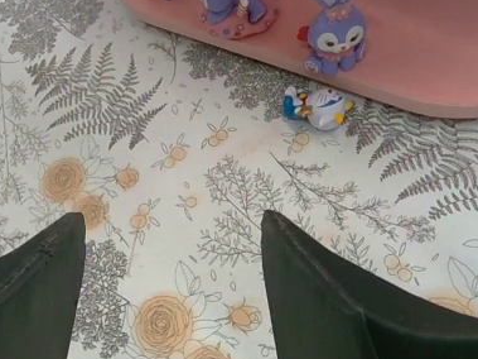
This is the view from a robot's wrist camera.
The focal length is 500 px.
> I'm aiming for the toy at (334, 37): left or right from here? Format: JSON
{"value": "right"}
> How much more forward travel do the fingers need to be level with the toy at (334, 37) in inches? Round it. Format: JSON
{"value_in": 7}
